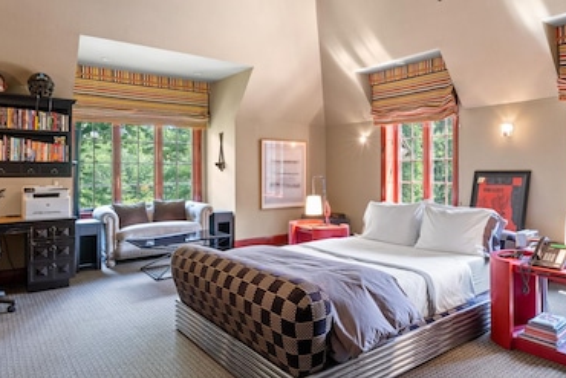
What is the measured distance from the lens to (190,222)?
6.12 m

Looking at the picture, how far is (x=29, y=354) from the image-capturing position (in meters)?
3.21

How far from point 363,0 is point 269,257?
324 cm

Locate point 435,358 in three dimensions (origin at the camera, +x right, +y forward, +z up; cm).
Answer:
(102, 294, -112)

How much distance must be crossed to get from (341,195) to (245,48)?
9.27 ft

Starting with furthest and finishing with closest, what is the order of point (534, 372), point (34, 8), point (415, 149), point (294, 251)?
point (415, 149), point (34, 8), point (294, 251), point (534, 372)

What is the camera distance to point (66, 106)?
5.16 m

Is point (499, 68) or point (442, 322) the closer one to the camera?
point (442, 322)

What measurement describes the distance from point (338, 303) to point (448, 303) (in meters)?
1.12

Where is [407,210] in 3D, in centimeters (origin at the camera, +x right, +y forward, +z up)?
(122, 422, -20)

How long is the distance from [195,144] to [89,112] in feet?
5.33

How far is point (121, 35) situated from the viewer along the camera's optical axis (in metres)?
4.95

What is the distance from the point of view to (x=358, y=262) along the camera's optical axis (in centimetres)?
340

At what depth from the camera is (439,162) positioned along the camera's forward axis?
5.80m

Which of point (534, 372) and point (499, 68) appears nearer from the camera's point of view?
point (534, 372)

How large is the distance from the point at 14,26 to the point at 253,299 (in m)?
3.95

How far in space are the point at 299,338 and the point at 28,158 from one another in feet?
13.5

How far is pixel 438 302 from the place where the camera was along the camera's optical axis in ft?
9.79

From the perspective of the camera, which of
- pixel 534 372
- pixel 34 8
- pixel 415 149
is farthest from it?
pixel 415 149

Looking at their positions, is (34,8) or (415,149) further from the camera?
(415,149)

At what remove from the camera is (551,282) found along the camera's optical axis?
15.5 feet

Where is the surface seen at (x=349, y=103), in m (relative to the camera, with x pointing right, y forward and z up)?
(1.03, 6.64, 1.32)

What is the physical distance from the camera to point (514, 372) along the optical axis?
272cm
